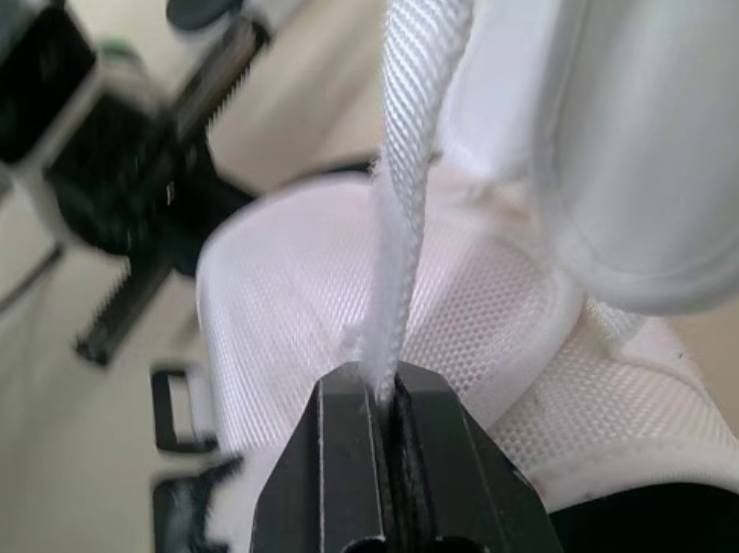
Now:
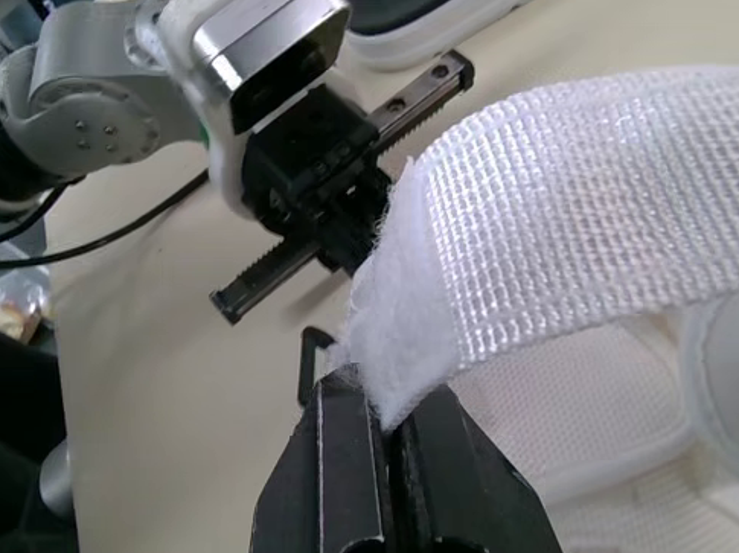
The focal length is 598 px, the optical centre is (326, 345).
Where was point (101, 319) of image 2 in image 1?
[4, 399]
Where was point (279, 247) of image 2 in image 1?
[131, 275]
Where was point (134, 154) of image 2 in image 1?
out of view
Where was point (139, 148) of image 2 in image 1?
out of view
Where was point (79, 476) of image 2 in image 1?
out of view
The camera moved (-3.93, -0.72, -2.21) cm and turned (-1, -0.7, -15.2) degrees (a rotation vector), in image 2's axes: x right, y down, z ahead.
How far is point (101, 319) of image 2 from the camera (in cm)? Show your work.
In image 1: (4, 399)
Lens distortion: small
Corrected for the turn = (4, 399) rotated by (1, 0.7, 15.2) degrees = (12, 304)
Parallax in x = 12 - 101 = -89 px
Pixels from centre = 12 - 326 = -314 px
Depth = (focal length * move right - pixels from centre * move ahead) / parallax = (598 * (-3.93) - (-314) * (-2.21)) / (-89) = (-2350.14 - 693.94) / (-89) = -3044.08 / (-89) = 34.2 cm
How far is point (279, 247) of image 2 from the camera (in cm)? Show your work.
In image 1: (131, 275)
Lens distortion: small
Corrected for the turn = (131, 275) rotated by (1, 0.7, 15.2) degrees = (165, 217)
Parallax in x = 165 - 279 = -114 px
Pixels from centre = 165 - 326 = -161 px
Depth = (focal length * move right - pixels from centre * move ahead) / parallax = (598 * (-3.93) - (-161) * (-2.21)) / (-114) = (-2350.14 - 355.81) / (-114) = -2705.95 / (-114) = 23.7 cm
